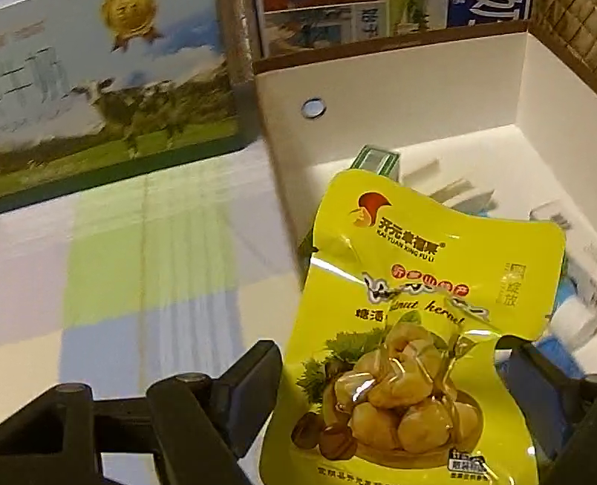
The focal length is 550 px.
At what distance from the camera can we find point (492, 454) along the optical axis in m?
0.13

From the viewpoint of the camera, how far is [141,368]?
378mm

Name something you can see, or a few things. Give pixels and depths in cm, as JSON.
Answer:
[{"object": "yellow pouch", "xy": [412, 334], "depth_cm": 14.8}, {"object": "checked tablecloth", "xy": [41, 281], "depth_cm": 44.4}, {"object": "cow box", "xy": [91, 58], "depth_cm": 42.4}]

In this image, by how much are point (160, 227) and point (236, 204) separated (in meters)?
0.07

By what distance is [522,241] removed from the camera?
0.16 m

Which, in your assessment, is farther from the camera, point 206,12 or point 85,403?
point 206,12

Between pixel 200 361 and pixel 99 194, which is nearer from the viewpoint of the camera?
pixel 200 361

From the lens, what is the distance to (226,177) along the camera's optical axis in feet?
1.65

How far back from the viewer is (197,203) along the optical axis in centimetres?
48.5

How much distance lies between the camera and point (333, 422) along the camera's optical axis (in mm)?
143

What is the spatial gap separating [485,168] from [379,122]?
0.340ft

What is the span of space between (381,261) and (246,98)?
40.5cm

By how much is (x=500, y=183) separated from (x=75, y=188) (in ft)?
1.30

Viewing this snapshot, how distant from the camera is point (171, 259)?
445mm

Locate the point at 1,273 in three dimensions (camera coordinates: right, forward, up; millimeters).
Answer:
(-275, 456, -30)

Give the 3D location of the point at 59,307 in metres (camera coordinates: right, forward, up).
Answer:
(-0.198, 0.424, -0.053)

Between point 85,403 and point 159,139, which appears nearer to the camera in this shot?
point 85,403

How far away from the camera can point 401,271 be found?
0.543 ft
